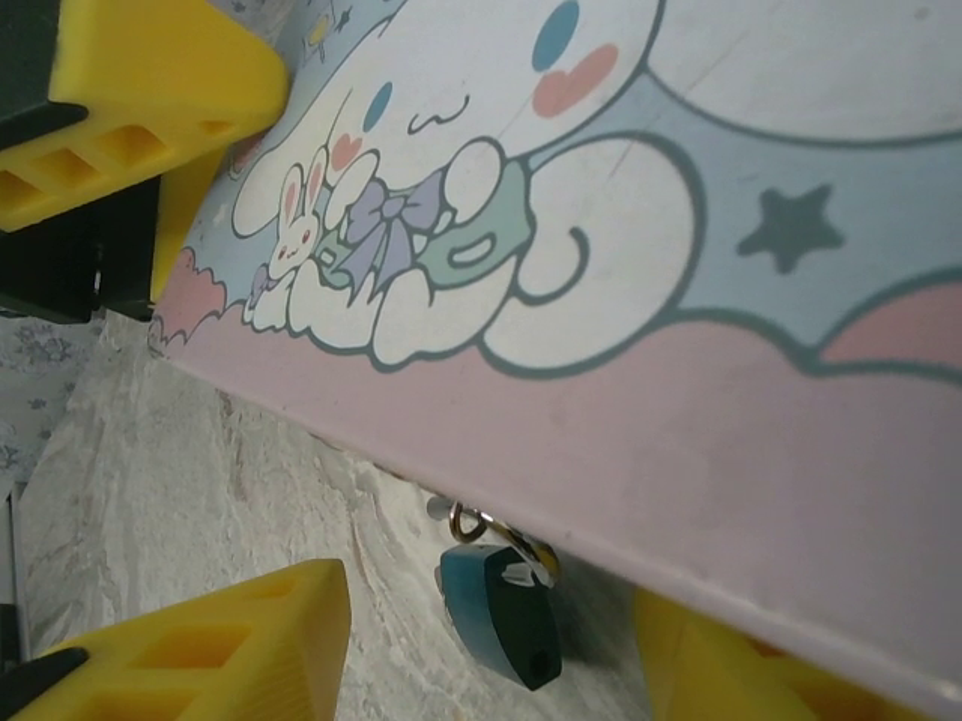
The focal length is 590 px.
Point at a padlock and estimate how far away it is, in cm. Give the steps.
Location: (496, 600)
Endpoints: (470, 546), (540, 686)
Size in pixels = sqrt((540 - 470)^2 + (686 - 546)^2) = 157 px
Physical size: about 2.7 cm
Depth = focal length * physical size / size in pixels = 590 * 2.7 / 157 = 10.1 cm
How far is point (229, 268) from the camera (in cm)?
10.3
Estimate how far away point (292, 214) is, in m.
0.09
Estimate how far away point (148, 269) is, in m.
0.16
